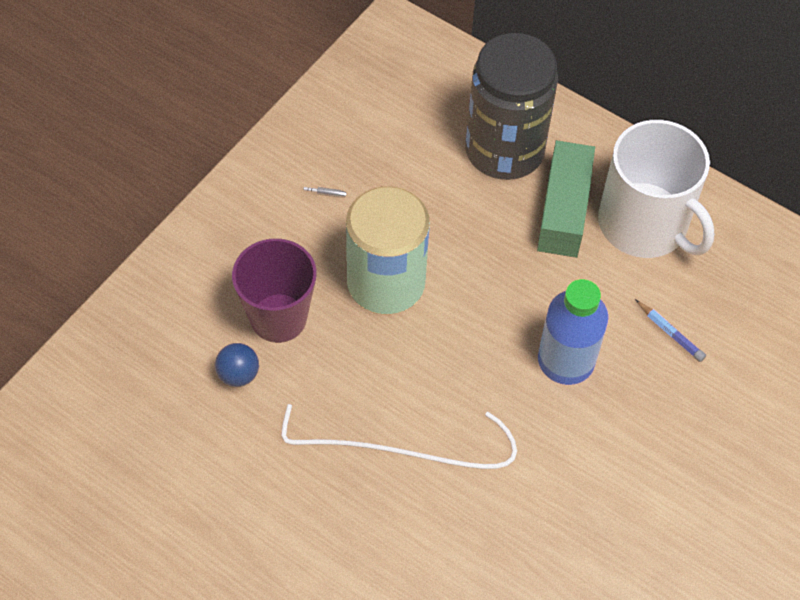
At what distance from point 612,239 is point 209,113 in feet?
4.085

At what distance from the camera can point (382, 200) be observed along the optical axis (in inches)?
50.68

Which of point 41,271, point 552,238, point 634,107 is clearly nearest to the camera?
point 552,238

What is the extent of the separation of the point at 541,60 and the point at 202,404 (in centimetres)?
44.2

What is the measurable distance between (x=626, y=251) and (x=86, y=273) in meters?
1.174

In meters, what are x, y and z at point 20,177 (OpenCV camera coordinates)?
(-0.631, -0.204, 2.412)

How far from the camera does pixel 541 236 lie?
1.370 m

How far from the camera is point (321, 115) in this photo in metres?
1.472

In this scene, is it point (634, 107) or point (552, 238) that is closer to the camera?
point (552, 238)

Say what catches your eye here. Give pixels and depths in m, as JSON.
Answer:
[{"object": "can", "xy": [387, 249], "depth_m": 1.261}, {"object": "plug", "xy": [327, 191], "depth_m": 1.415}]

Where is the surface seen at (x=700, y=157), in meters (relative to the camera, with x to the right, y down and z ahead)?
(0.279, -0.132, 1.345)

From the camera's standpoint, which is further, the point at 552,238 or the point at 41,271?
the point at 41,271

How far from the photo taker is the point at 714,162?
1.790m

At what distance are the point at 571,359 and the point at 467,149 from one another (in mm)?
269

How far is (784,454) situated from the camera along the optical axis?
129.1 cm

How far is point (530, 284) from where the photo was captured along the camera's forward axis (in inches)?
54.14

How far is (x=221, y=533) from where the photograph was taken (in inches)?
48.87

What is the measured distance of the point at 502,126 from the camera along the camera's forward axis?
135.8cm
